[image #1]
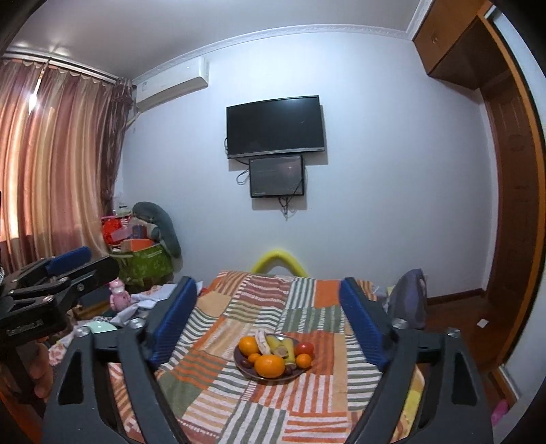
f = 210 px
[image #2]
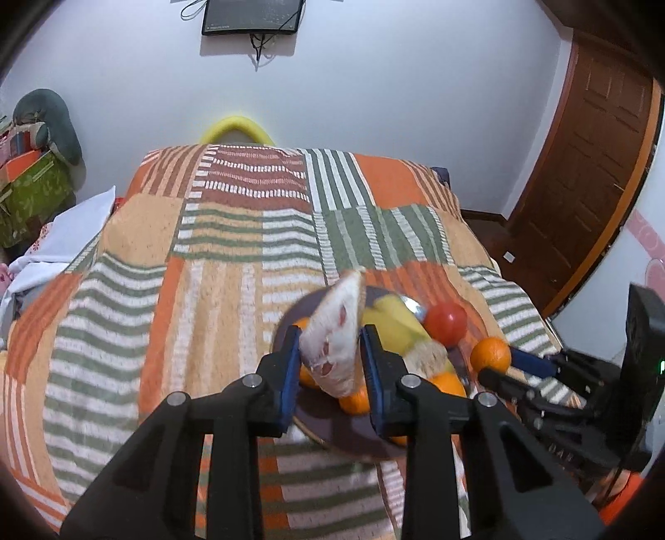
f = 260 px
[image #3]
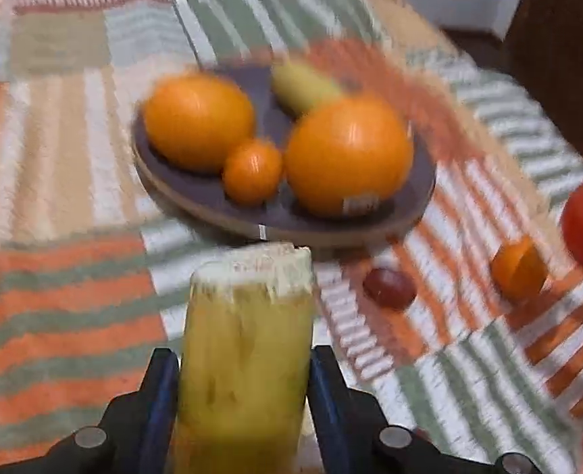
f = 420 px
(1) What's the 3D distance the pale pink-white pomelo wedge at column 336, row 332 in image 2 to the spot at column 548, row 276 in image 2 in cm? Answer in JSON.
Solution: {"result_cm": 212}
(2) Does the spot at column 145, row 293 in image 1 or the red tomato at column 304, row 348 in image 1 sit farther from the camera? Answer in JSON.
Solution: {"result": "spot at column 145, row 293 in image 1"}
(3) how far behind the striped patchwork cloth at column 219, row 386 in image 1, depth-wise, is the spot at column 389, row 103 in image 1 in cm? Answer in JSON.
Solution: {"result_cm": 88}
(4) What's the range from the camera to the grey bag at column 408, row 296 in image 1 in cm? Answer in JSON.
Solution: {"result_cm": 120}
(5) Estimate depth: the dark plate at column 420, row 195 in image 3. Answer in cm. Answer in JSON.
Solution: {"result_cm": 24}
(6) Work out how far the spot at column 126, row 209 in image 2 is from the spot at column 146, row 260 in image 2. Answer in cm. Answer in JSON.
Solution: {"result_cm": 10}
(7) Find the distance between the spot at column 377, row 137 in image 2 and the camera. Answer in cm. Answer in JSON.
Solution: {"result_cm": 120}
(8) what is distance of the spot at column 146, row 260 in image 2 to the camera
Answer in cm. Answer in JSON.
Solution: {"result_cm": 25}
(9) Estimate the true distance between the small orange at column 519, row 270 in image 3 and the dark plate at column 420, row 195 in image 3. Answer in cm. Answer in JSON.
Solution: {"result_cm": 8}
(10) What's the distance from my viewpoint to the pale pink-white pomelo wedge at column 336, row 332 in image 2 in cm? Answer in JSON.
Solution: {"result_cm": 11}
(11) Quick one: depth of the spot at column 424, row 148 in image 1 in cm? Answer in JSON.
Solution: {"result_cm": 123}
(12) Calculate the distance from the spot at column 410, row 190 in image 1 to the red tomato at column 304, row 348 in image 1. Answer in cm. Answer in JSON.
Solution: {"result_cm": 143}
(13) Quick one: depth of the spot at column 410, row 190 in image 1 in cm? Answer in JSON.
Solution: {"result_cm": 131}
